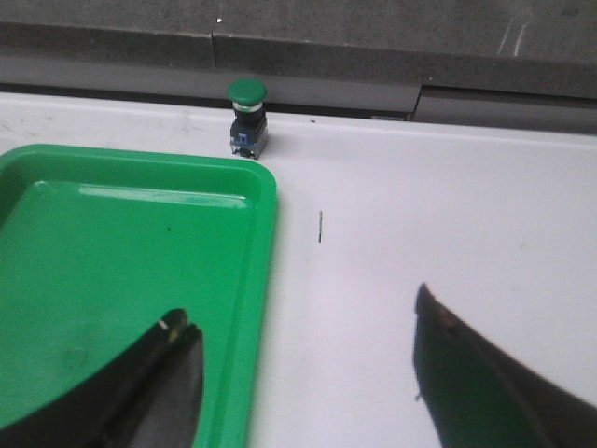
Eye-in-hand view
Would moving the gripper 500mm in its pointing direction leave it still before the green button?
A. No B. Yes
Answer:
A
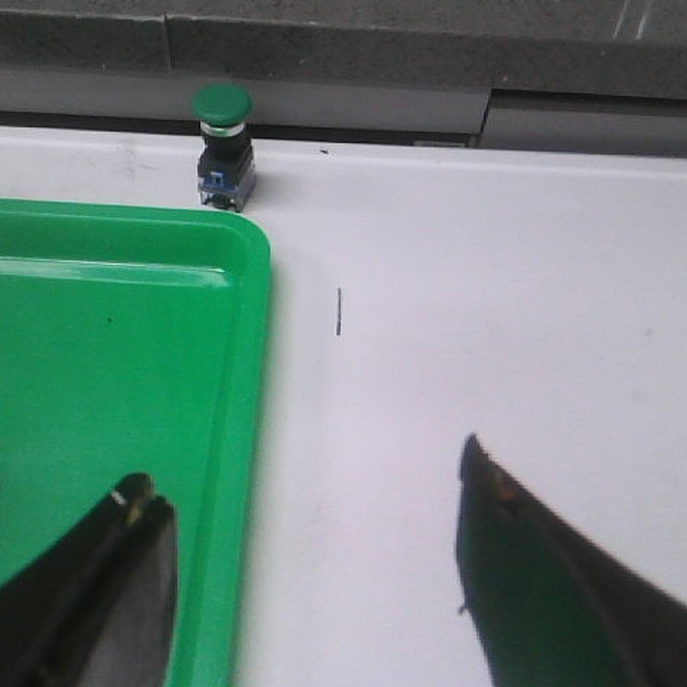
Would moving the gripper 900mm in its pointing direction leave it still before the green cap?
A. Yes B. No
Answer:
B
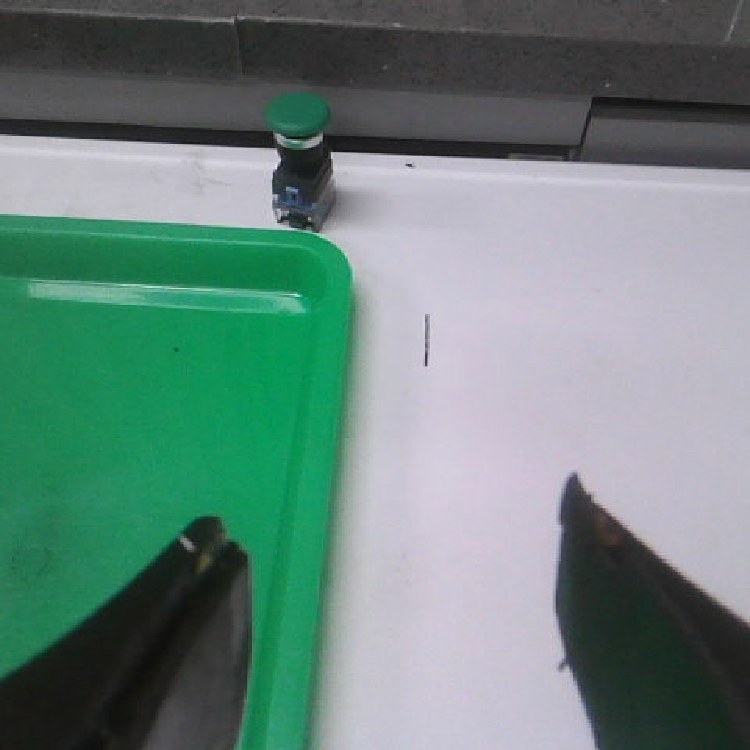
Would moving the gripper 200mm in its pointing direction leave it still before the green cap?
A. Yes B. No
Answer:
A
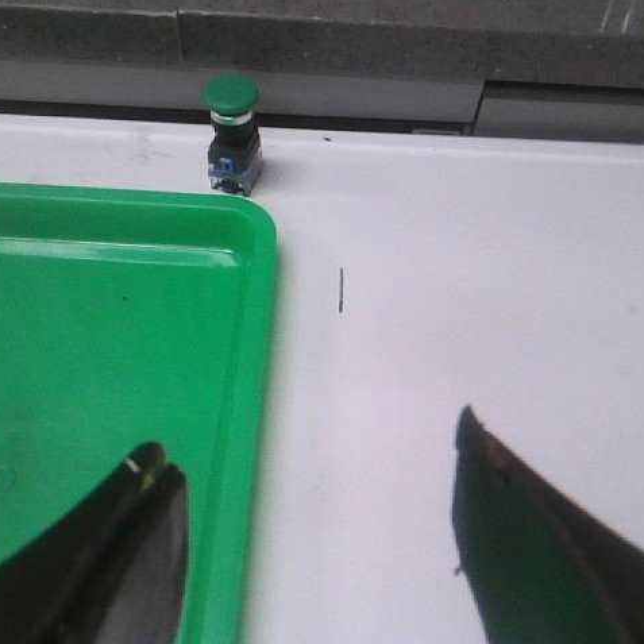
Would moving the gripper 500mm in its pointing direction leave it still before the green cap?
A. Yes B. No
Answer:
B
